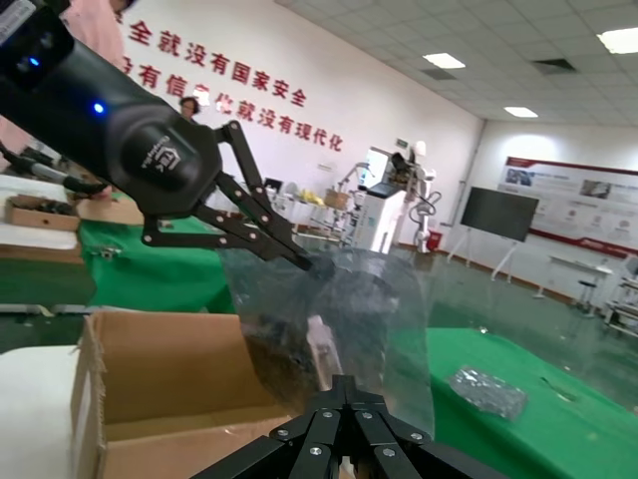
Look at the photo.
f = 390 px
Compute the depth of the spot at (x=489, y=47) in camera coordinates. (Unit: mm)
approximately 5116 mm
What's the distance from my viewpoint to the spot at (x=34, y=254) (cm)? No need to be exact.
approximately 282 cm
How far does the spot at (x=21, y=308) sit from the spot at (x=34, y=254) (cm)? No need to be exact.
approximately 92 cm
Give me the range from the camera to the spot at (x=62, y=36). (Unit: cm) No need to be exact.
approximately 22 cm
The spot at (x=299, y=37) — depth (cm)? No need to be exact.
approximately 585 cm
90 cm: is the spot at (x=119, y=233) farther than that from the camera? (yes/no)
yes
